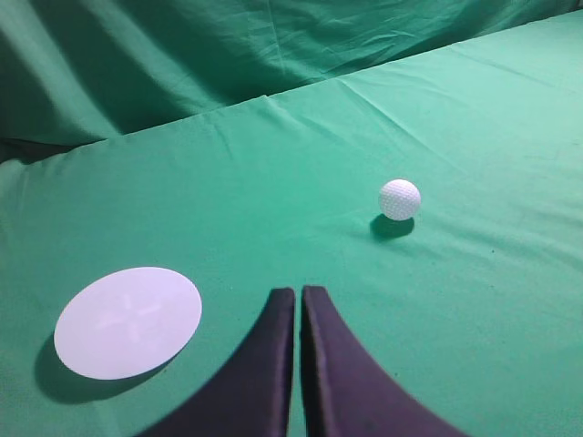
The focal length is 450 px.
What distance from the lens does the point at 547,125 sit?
54.8cm

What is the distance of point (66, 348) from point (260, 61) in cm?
54.8

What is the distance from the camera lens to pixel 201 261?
0.44 meters

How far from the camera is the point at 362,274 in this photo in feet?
1.29

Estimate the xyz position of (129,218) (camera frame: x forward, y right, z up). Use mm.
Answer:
(518, -186, -18)

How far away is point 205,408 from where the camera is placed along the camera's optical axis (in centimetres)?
6.6

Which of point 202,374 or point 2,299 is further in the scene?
point 2,299

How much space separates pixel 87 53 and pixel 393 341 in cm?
59.1

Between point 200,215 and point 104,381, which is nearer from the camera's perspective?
point 104,381

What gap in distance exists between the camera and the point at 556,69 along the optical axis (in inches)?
26.59

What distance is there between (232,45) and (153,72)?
133 millimetres

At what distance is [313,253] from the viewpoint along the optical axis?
0.42 metres

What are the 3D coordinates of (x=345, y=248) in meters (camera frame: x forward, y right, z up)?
(0.424, 0.051, -0.044)

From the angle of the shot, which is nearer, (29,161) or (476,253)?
(476,253)

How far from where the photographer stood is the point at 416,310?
354 millimetres

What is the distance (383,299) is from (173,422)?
0.32 m

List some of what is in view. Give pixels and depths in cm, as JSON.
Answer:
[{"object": "white round plate", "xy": [128, 321], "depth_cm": 37.9}]

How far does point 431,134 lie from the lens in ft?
1.88
